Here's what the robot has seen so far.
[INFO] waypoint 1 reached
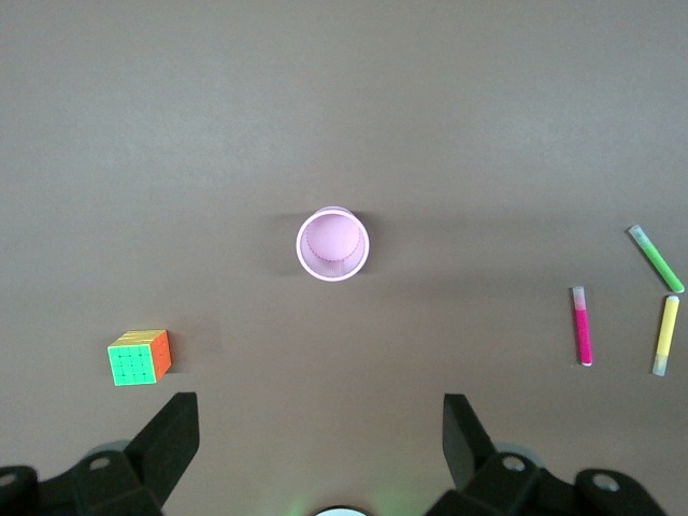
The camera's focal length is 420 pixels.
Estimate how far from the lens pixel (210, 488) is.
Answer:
27.3 in
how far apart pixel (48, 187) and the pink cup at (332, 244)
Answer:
16.2 in
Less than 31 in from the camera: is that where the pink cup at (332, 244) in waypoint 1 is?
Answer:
yes
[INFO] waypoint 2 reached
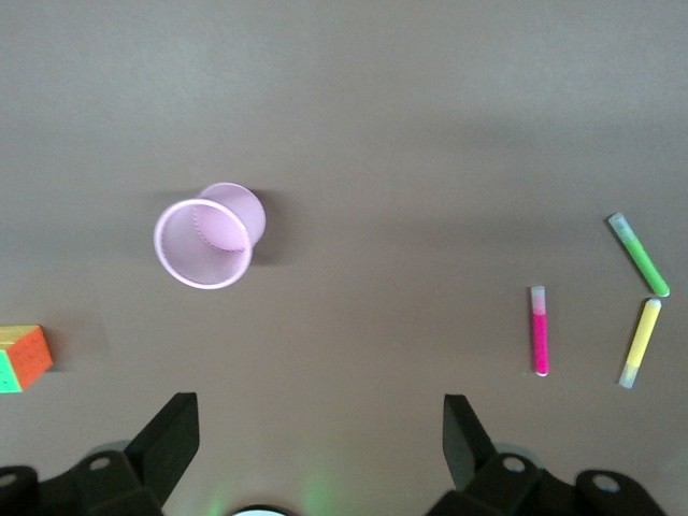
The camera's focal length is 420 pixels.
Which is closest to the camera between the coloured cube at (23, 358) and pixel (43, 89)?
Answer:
pixel (43, 89)
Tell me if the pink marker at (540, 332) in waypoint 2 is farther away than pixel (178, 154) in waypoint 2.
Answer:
yes
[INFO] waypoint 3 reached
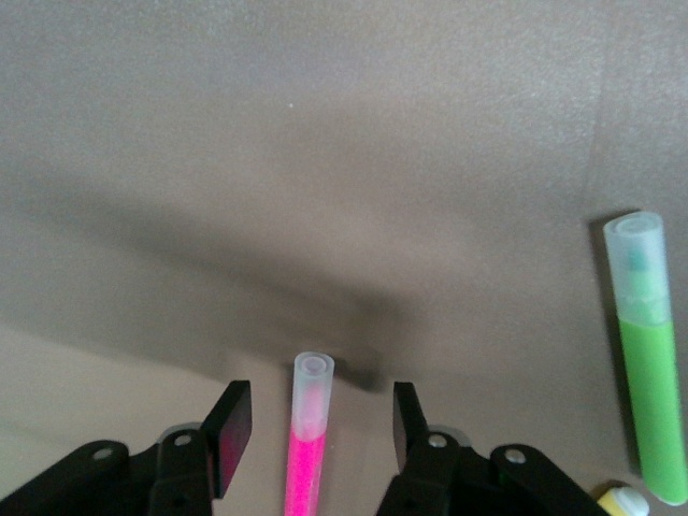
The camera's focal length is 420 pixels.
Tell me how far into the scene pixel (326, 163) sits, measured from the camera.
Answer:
5.2 in
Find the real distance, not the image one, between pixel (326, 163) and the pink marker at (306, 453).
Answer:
4.8 in
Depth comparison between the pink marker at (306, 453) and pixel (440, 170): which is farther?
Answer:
the pink marker at (306, 453)
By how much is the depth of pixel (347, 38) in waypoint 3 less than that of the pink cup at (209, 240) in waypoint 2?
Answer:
14.4 in
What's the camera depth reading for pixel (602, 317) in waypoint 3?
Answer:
5.7 in
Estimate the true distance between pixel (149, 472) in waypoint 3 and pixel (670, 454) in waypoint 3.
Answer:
7.1 in
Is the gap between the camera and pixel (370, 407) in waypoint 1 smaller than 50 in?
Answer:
yes
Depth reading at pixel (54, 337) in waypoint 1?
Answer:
24.9 in
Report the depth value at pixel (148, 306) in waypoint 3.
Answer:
6.4 in
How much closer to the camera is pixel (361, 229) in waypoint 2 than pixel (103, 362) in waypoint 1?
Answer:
6.1 in
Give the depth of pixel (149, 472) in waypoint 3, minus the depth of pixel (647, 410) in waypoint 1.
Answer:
-22.5 in
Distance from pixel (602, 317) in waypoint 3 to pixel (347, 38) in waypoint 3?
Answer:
4.9 in
